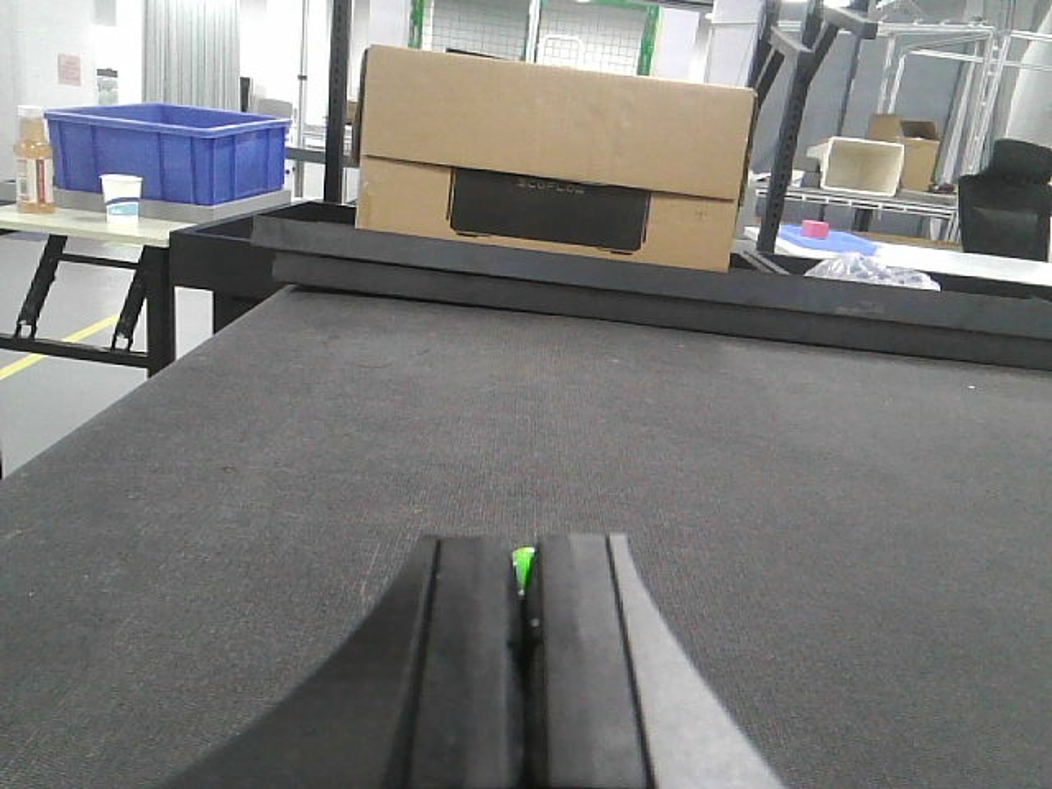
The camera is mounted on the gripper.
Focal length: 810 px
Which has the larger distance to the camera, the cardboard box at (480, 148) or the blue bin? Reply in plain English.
When the cardboard box at (480, 148) and the blue bin are compared by camera distance, the farther is the blue bin.
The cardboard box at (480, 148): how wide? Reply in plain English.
For the cardboard box at (480, 148), the width is 0.208m.
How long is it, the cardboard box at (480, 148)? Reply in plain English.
A ruler laid along the cardboard box at (480, 148) would read about 0.453m.
